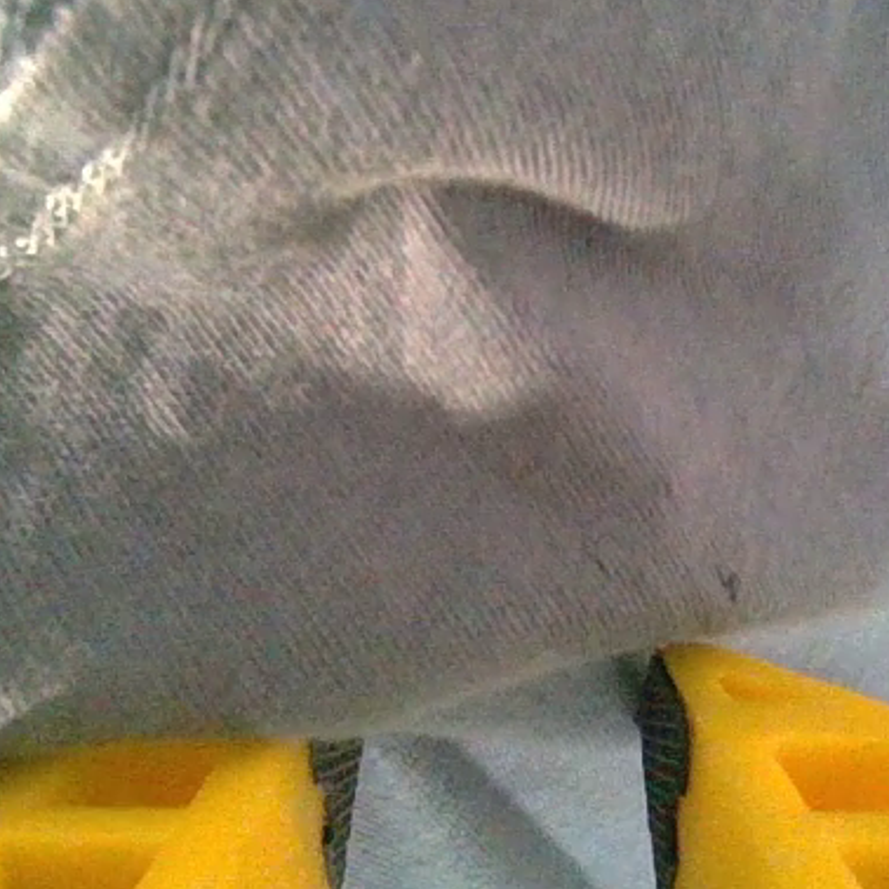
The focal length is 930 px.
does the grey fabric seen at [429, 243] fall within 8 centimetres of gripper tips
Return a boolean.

true

